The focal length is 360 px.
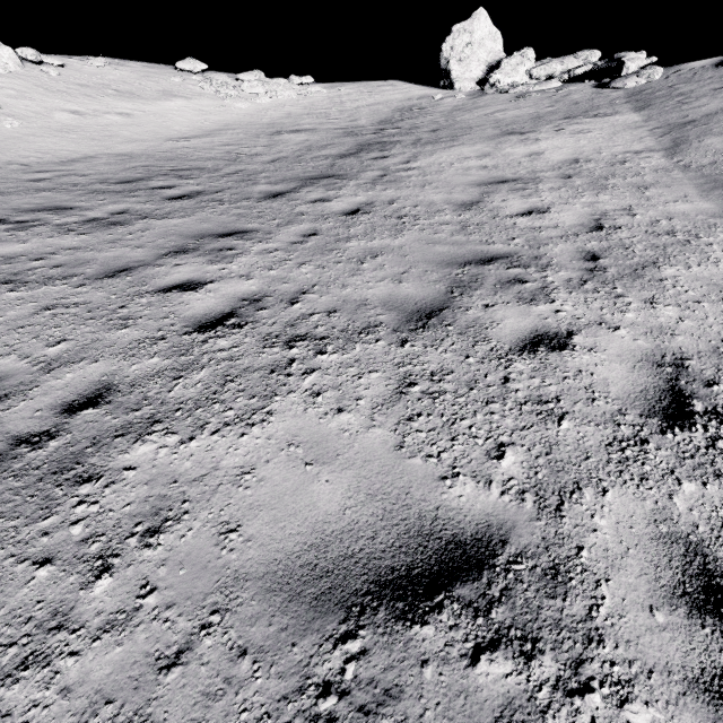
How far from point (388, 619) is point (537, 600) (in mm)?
732

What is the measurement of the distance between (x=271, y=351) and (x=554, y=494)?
2.48 meters

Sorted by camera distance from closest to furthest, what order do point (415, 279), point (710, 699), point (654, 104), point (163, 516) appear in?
point (710, 699) → point (163, 516) → point (415, 279) → point (654, 104)

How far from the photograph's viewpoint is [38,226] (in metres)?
6.31

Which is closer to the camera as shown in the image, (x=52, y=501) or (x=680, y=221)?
(x=52, y=501)

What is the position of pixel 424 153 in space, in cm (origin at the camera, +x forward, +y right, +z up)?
(1043, 181, 601)

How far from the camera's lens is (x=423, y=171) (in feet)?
29.7

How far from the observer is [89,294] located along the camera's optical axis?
4.33m

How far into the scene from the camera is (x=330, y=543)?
1.98 metres

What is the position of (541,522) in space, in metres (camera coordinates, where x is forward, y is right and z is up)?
(2.05, 1.02, -0.91)

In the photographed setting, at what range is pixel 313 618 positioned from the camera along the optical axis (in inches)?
67.5

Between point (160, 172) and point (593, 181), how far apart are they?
34.7 feet

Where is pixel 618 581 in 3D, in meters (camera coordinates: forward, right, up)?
(1.81, 1.29, -1.10)

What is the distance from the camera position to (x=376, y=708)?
1.46 meters

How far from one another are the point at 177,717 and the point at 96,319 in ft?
12.2

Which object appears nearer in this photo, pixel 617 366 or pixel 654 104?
pixel 617 366

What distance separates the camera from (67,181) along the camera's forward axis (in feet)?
29.3

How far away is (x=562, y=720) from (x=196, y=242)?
21.0 feet

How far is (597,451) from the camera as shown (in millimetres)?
2412

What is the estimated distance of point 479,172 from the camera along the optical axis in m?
8.59

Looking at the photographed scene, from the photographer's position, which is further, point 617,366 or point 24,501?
point 617,366

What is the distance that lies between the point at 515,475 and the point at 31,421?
350cm

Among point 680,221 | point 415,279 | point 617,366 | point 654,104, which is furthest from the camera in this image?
point 654,104
